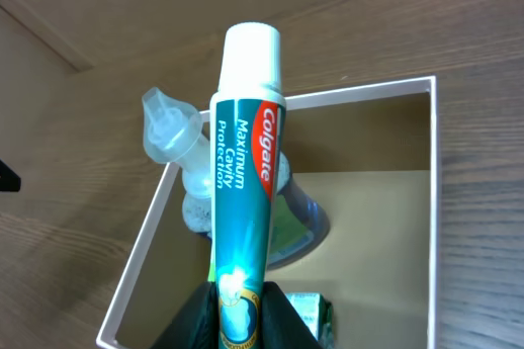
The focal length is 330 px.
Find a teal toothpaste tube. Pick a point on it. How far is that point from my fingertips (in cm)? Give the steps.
Where the fingertips would meet: pixel (233, 301), depth ≈ 9.5 cm
Teal toothpaste tube: pixel (245, 182), depth ≈ 7.8 cm
Forward = object depth − fingertip depth = 7.8 − 9.5 = -1.7 cm
Right of the fingertips ≈ 0.3 cm
Down from the fingertips ≈ -3.4 cm
Distance = √(forward² + right² + down²) = √((-1.7)² + 0.3² + (-3.4)²) = 3.8 cm
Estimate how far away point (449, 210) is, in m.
0.241
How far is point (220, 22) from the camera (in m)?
0.525
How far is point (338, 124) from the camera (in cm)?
24.2
